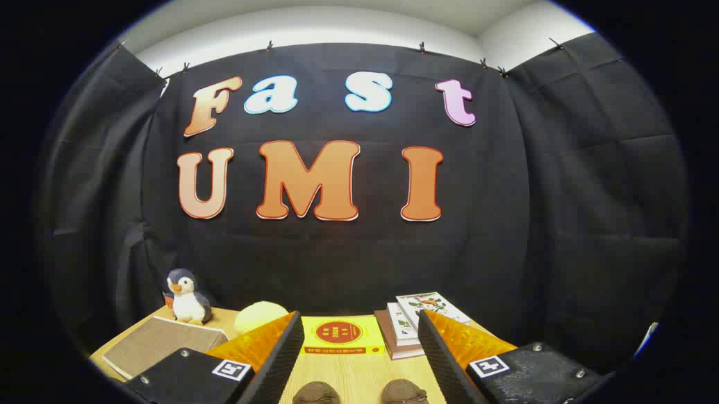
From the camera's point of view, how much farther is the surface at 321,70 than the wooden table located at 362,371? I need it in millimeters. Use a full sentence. The depth of the surface at 321,70 exceeds that of the wooden table located at 362,371 by 403 mm.
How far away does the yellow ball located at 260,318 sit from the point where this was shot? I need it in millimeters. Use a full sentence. As far as I can tell, the yellow ball located at 260,318 is 472 mm from the camera.
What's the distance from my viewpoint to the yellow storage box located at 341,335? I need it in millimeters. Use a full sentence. The distance from the camera to the yellow storage box located at 341,335 comes out to 512 mm.
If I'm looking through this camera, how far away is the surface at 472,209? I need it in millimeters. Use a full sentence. Relative to the camera, the surface at 472,209 sits at a depth of 810 mm.
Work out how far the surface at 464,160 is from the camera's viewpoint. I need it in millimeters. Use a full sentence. The surface at 464,160 appears at a camera distance of 814 mm.
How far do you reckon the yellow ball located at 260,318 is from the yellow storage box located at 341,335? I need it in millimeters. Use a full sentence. A straight line from the yellow ball located at 260,318 to the yellow storage box located at 341,335 would be 224 mm long.
